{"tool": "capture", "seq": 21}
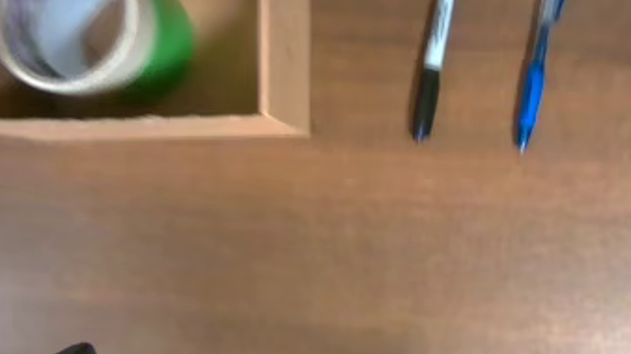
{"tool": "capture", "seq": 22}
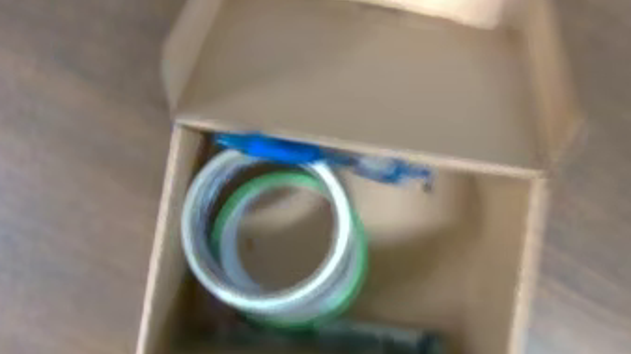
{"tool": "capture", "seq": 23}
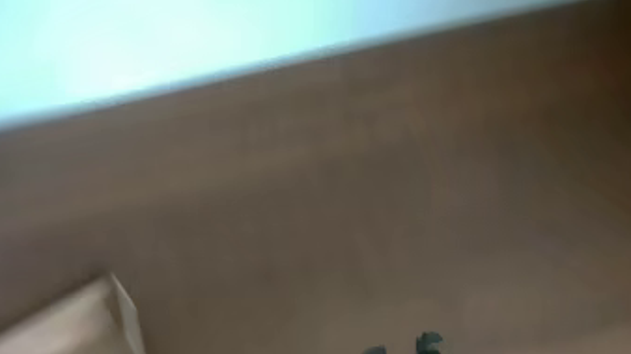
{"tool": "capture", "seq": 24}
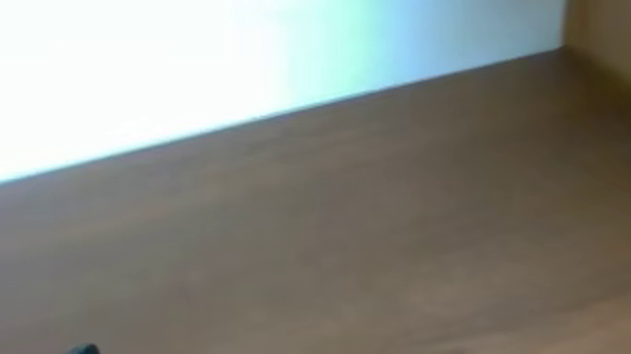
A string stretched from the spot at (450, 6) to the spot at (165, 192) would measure 41.5 cm.
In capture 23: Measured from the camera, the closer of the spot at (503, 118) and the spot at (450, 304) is the spot at (450, 304).
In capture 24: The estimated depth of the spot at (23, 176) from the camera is 73.6 cm.
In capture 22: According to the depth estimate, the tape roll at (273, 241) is 41.2 cm from the camera.
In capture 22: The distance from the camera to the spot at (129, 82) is 41.1 cm.
